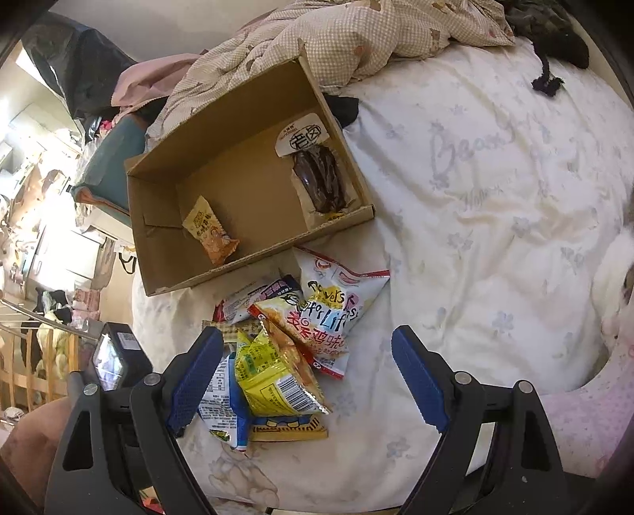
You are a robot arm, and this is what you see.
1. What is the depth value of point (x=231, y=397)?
190 mm
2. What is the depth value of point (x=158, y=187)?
317 mm
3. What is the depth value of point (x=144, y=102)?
634 mm
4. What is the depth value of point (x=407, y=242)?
229 mm
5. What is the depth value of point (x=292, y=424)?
190 mm
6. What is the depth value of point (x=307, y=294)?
217 mm
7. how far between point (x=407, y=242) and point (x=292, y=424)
207 mm
